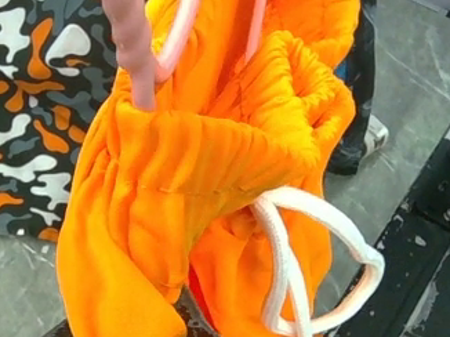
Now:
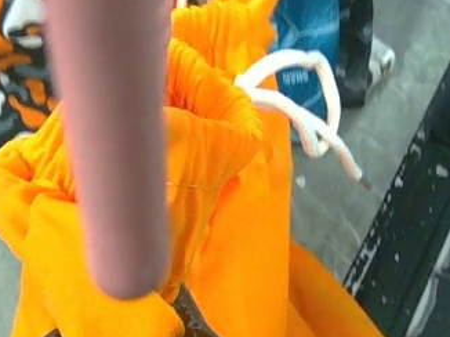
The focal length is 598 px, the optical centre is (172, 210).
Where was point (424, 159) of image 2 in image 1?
[405, 228]
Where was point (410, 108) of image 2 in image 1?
[397, 182]
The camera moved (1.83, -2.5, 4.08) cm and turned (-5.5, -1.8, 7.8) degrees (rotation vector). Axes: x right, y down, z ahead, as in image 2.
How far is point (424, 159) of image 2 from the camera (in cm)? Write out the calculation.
Same point in image 1: (405, 228)
Lens distortion: small
With the camera's turn undone = (405, 228) rotated by (5.5, 1.8, -7.8) degrees = (424, 137)
Disparity in y = 137 - 159 = -22 px
Pixels from centre = 137 - 210 = -73 px
Depth = (focal length * move down - pixels from centre * move ahead) / disparity = (598 * (-2.5) - (-73) * 4.08) / (-22) = (-1495 - (-297.84)) / (-22) = -1197.16 / (-22) = 54.4 cm
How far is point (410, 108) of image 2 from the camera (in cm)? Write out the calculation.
Same point in image 1: (397, 182)
Lens distortion: small
With the camera's turn undone = (397, 182) rotated by (5.5, 1.8, -7.8) degrees = (411, 91)
Disparity in y = 91 - 108 = -17 px
Pixels from centre = 91 - 210 = -119 px
Depth = (focal length * move down - pixels from centre * move ahead) / disparity = (598 * (-2.5) - (-119) * 4.08) / (-17) = (-1495 - (-485.52)) / (-17) = -1009.48 / (-17) = 59.4 cm
